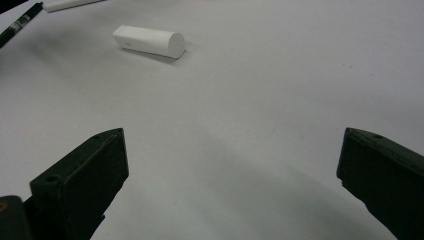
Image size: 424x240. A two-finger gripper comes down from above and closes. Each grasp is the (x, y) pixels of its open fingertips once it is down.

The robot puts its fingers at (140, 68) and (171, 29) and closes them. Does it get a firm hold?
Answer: Yes

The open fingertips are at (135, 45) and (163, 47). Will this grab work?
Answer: No

